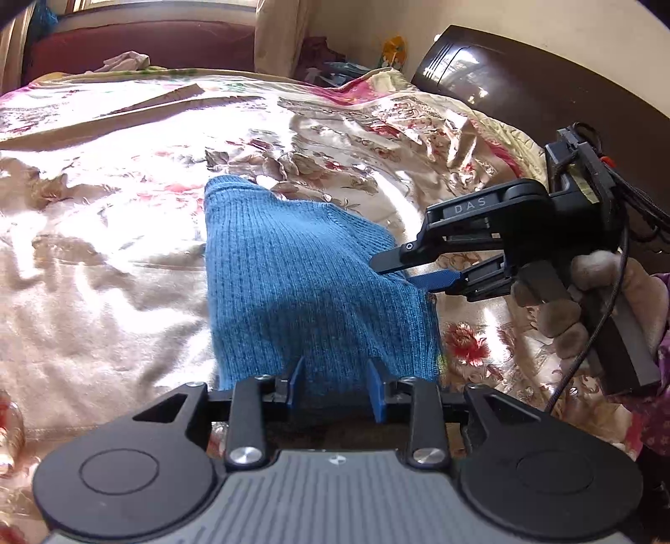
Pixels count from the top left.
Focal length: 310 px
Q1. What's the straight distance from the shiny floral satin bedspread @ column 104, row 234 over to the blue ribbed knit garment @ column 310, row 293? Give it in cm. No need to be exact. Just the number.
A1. 21

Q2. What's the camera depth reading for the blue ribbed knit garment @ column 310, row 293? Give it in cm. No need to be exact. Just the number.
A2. 19

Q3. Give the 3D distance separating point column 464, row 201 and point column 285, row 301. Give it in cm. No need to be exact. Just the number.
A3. 13

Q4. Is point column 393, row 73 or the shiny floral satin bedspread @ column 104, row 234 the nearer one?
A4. shiny floral satin bedspread @ column 104, row 234

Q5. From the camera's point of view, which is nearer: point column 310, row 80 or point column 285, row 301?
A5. point column 285, row 301

